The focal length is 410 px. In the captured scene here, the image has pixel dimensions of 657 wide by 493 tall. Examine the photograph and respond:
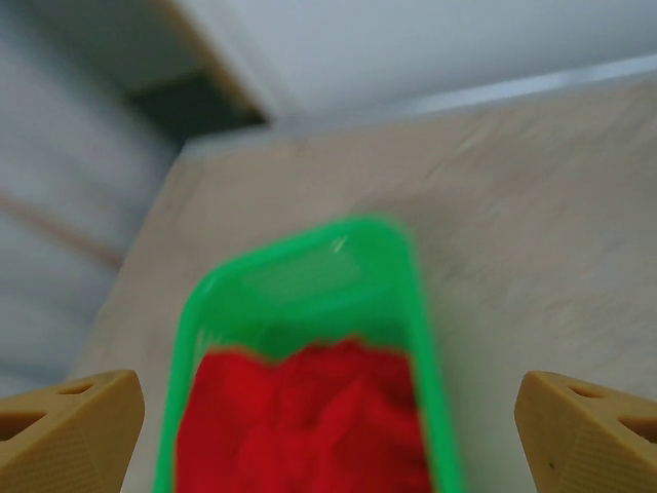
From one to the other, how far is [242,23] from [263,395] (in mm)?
550

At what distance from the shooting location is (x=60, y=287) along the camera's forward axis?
70.3cm

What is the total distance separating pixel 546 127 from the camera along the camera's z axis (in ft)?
1.491

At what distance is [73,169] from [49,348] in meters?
0.315

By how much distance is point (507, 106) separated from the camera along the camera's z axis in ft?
1.622

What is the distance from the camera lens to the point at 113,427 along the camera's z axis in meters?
0.084

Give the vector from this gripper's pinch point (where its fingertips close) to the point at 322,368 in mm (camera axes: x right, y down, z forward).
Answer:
(-3, 72, 251)

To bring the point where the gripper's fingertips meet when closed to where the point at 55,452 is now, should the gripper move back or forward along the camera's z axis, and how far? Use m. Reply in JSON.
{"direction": "back", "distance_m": 0.026}

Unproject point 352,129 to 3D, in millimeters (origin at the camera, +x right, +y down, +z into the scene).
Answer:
(40, -172, 609)

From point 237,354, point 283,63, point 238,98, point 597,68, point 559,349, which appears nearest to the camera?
point 559,349

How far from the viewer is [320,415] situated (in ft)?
0.979

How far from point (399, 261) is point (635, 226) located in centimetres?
21.8

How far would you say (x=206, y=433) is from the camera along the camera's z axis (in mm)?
357

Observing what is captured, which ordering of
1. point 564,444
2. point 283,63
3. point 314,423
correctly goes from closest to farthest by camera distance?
point 564,444, point 314,423, point 283,63

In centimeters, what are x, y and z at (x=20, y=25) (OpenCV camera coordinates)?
(-47.9, -34.3, 63.0)

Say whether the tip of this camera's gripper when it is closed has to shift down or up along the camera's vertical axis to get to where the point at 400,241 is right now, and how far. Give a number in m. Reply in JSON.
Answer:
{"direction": "up", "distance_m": 0.036}

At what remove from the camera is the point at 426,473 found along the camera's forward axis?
31.2 cm

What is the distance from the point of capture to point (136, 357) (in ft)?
1.937

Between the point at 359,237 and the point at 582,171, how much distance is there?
0.788 feet

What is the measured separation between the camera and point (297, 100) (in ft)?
2.435

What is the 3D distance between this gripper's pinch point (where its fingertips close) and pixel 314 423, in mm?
230

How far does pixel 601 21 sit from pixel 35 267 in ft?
2.928

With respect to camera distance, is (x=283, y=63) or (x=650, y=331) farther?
(x=283, y=63)

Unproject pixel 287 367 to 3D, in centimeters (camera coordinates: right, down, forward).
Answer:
(-3.4, 10.9, 35.9)

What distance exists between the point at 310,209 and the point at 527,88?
314 millimetres

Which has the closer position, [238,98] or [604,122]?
[604,122]

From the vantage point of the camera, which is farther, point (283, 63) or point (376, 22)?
point (283, 63)
